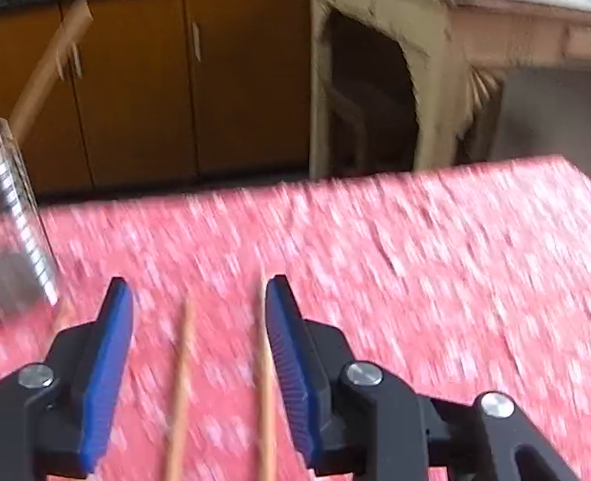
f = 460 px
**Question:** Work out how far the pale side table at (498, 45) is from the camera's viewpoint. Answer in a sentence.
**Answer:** It's roughly 2.2ft from the lens.

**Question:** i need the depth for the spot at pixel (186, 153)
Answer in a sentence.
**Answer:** The spot at pixel (186, 153) sits about 5.0ft away.

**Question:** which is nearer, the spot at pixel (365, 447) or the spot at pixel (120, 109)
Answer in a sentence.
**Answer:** It looks like the spot at pixel (365, 447) is nearer.

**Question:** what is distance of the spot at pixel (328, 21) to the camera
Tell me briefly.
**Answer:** Somewhere near 4.0ft.

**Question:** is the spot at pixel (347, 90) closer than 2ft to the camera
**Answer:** no

